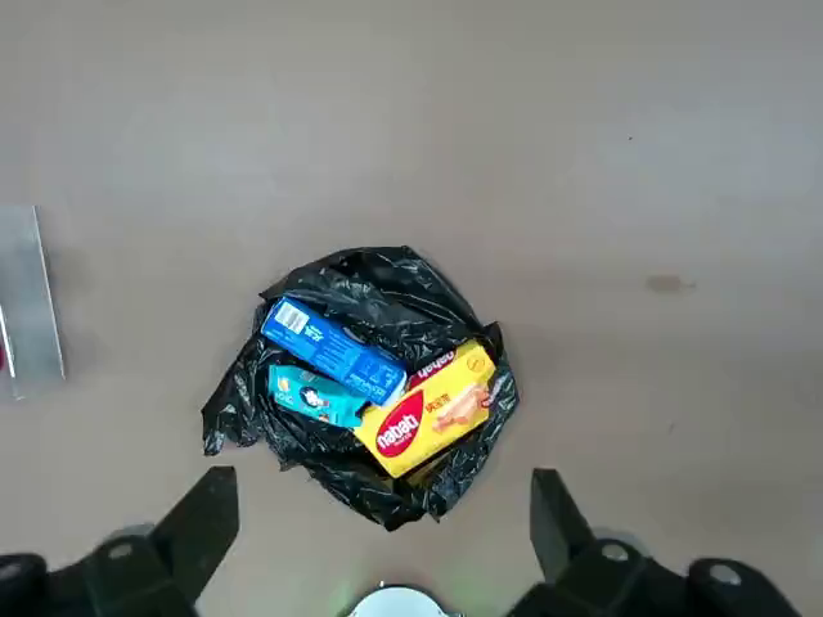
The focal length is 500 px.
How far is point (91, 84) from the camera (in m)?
0.60
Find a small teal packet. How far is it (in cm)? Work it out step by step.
Location: (301, 391)
Opposite edges: (269, 379), (356, 411)
Apparent span = sqrt((356 - 269)^2 + (411 - 379)^2) = 93 px
True span ≈ 11.8 cm
Distance from the camera = focal length * true span / apparent span = 500 * 11.8 / 93 = 63.4 cm
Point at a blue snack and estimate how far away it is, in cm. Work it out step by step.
Location: (306, 334)
Opposite edges: (270, 312), (402, 391)
Apparent span = sqrt((402 - 270)^2 + (391 - 312)^2) = 154 px
True span ≈ 18.6 cm
Distance from the camera = focal length * true span / apparent span = 500 * 18.6 / 154 = 60.4 cm
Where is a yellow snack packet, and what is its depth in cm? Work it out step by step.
Location: (444, 404)
Opposite edges: (369, 449), (494, 367)
Apparent span = sqrt((494 - 369)^2 + (449 - 367)^2) = 149 px
True span ≈ 19.6 cm
Distance from the camera = focal length * true span / apparent span = 500 * 19.6 / 149 = 65.8 cm
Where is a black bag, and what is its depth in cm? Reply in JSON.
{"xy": [395, 302], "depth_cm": 57.8}
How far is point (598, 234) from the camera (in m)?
0.64
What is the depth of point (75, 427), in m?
0.69
